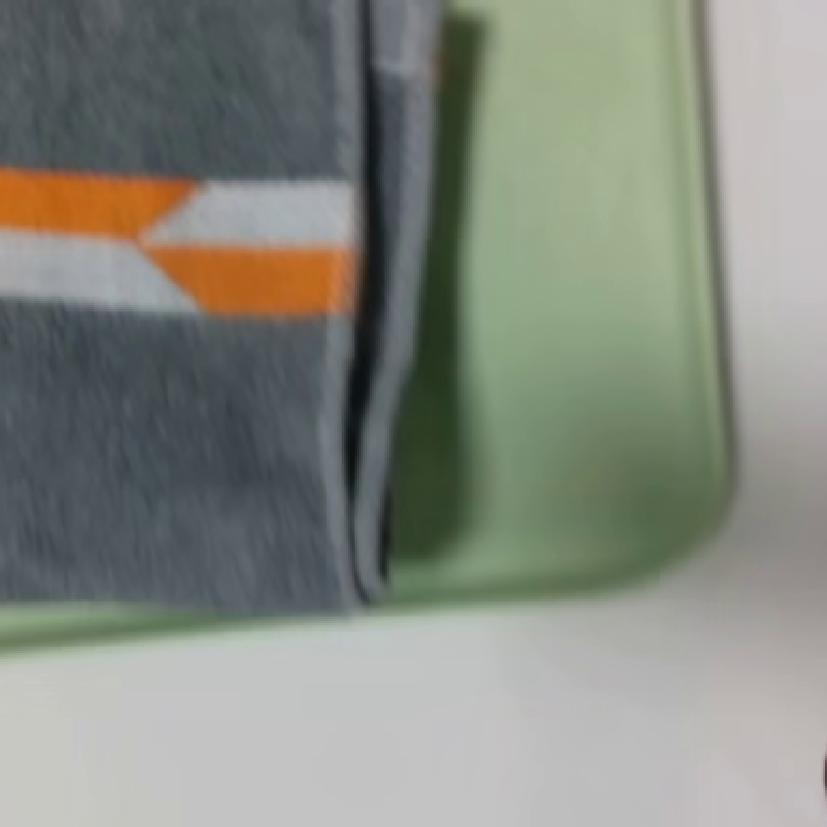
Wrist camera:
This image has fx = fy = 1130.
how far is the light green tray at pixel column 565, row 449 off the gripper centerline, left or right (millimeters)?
Maybe 62 millimeters to the right.
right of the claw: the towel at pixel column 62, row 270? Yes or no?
No
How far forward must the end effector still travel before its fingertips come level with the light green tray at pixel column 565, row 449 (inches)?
It's 6.4 inches.
